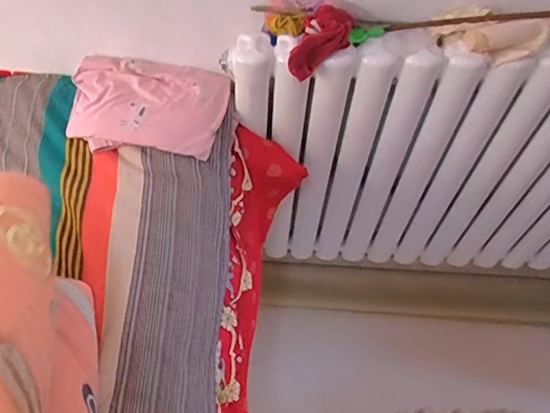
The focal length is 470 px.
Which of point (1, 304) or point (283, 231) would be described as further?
point (283, 231)

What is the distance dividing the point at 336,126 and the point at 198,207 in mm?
303

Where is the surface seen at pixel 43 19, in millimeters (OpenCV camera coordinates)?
(-418, -339, 819)

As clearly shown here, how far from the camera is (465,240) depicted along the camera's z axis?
47.62 inches

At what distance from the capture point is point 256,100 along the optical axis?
0.84m

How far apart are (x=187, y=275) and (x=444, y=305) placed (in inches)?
36.19

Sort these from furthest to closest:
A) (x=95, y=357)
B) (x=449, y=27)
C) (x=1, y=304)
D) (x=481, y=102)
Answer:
(x=481, y=102) → (x=449, y=27) → (x=95, y=357) → (x=1, y=304)

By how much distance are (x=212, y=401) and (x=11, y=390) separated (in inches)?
14.38

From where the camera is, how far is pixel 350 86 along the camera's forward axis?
811 millimetres

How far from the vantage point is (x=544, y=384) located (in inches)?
56.78

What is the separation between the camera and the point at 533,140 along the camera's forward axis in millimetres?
958

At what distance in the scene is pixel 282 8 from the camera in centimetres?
78.9

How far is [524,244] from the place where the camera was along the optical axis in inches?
46.95

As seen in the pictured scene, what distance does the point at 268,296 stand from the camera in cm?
134.7

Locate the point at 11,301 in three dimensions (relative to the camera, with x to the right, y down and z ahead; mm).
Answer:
(-249, 90, 420)

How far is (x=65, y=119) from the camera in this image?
825mm

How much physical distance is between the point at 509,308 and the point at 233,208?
0.93 meters

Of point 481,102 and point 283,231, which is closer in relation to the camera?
point 481,102

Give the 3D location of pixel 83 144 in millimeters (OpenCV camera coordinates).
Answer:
(-338, -109, 803)

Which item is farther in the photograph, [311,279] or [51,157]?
[311,279]

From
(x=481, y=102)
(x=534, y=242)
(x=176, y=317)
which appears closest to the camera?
(x=176, y=317)

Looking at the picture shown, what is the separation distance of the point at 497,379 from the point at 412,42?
1.12m

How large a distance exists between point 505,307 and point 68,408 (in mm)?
1228
